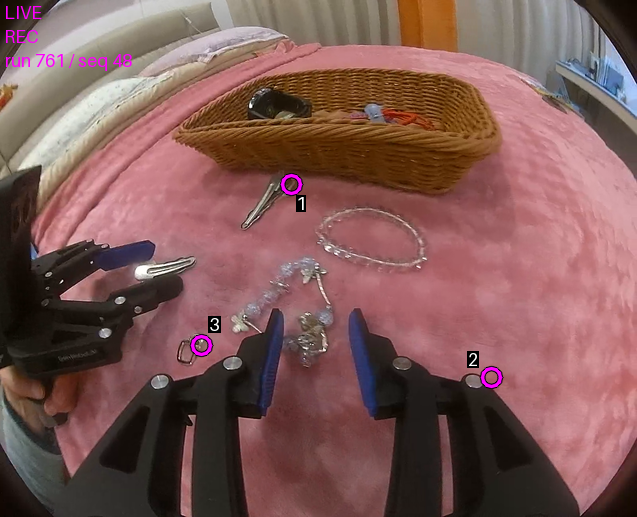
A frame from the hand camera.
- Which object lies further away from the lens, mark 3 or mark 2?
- Mark 3.
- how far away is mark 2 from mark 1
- 0.190 metres.
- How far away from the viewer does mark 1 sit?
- 0.191 metres.
